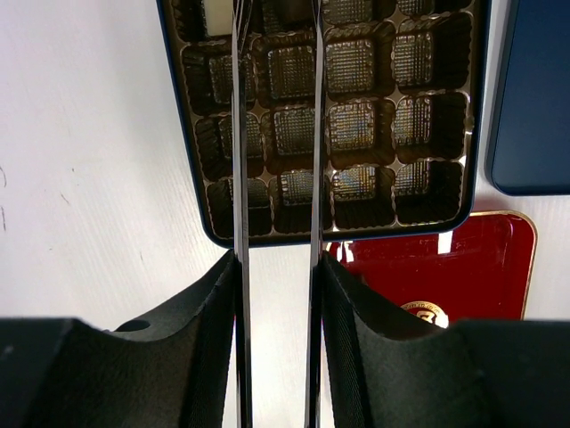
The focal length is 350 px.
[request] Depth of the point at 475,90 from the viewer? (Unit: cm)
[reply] 20.5 cm or so.
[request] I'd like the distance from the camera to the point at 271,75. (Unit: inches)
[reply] I'd estimate 9.9 in.
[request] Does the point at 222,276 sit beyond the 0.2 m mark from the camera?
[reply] no
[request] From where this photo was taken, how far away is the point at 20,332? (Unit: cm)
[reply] It's roughly 3.4 cm from the lens.
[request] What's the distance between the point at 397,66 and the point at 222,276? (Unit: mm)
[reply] It comes to 210 mm.
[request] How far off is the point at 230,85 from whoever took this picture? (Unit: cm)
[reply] Roughly 25.6 cm.
